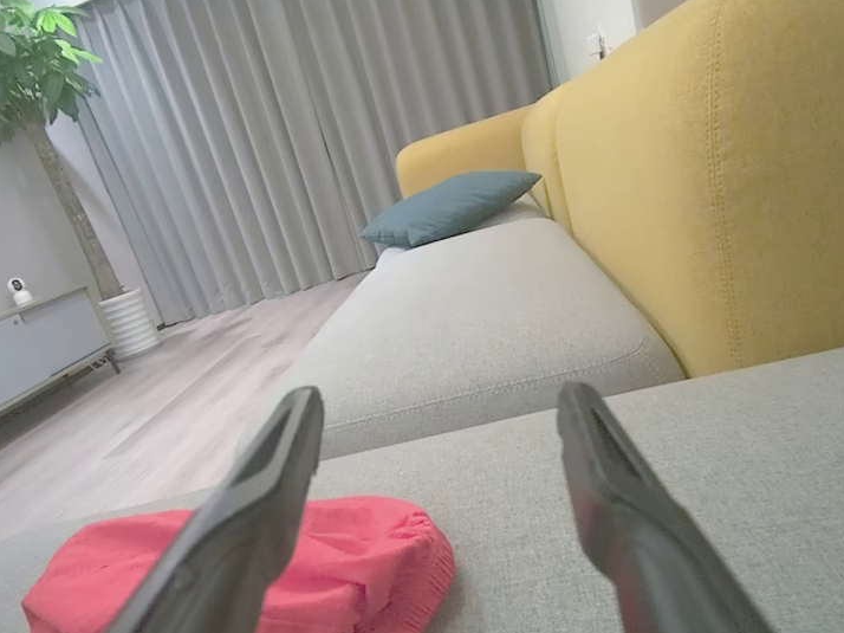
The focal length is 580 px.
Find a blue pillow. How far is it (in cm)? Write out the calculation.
Pixel: (445, 211)
Edges: (376, 242), (528, 172)
Span in pixels = sqrt((528 - 376)^2 + (242 - 172)^2) = 167 px
Physical span ≈ 51.3 cm
Depth = focal length * physical span / span in pixels = 580 * 51.3 / 167 = 178.2 cm
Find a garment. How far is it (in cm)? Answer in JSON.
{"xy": [361, 589], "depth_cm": 24.7}
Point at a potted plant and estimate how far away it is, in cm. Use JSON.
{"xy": [2, 71], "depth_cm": 282.1}
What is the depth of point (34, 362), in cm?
255.1
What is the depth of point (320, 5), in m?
3.374
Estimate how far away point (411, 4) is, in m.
3.335
